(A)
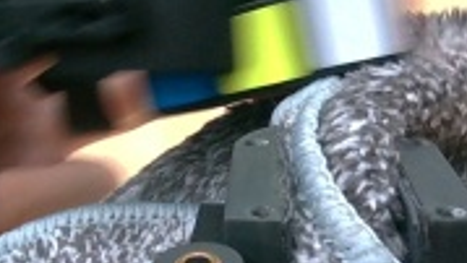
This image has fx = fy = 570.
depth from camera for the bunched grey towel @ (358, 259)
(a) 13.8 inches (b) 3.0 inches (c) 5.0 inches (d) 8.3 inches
b
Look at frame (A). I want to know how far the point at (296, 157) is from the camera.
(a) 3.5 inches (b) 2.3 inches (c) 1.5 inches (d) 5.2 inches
a
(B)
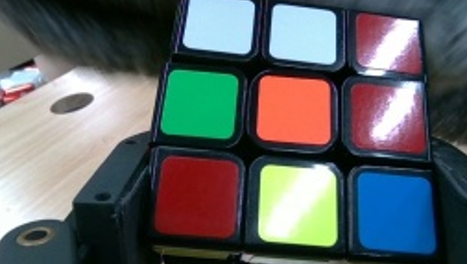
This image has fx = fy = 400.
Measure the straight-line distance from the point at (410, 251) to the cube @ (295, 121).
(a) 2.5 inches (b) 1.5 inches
b
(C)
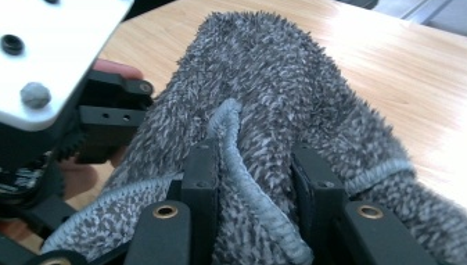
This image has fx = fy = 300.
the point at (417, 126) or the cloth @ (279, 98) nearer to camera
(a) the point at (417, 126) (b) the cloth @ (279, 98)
b
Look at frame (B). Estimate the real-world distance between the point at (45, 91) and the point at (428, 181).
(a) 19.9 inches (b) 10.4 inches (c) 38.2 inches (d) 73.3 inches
a
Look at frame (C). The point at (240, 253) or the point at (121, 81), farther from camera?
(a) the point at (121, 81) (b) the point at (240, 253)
a
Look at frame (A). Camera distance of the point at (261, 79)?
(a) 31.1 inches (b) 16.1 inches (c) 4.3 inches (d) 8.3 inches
c
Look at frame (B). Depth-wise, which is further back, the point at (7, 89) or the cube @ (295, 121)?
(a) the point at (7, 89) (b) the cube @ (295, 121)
a
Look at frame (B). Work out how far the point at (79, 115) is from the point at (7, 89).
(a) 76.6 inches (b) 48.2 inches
a
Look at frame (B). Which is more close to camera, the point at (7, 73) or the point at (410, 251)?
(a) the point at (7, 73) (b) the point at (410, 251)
b
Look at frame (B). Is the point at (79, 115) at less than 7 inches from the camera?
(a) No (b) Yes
a
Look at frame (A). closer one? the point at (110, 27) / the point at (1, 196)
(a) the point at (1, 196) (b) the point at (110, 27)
b
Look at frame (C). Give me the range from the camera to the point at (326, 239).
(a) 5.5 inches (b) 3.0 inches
b
